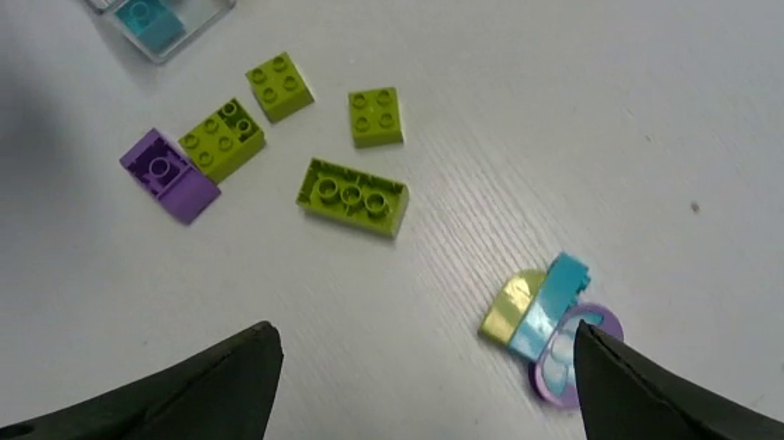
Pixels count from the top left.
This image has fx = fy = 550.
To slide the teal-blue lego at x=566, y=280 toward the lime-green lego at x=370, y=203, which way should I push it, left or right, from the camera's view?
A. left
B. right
A.
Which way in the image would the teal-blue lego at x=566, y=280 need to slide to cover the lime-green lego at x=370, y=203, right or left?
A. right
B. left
B.
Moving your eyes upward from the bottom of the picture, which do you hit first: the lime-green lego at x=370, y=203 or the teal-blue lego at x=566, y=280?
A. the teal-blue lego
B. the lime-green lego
A.
